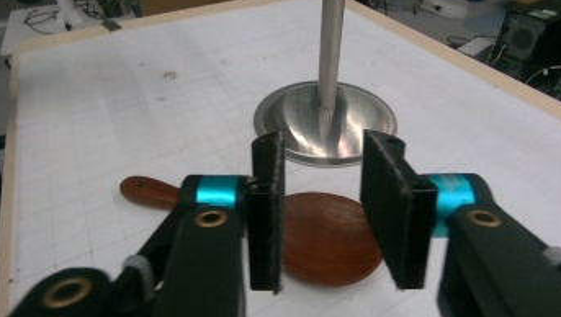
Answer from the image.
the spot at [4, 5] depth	95.4 in
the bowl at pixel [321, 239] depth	9.6 in
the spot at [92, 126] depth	14.7 in
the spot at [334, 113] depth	14.6 in
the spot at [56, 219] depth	11.1 in
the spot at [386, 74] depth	17.4 in
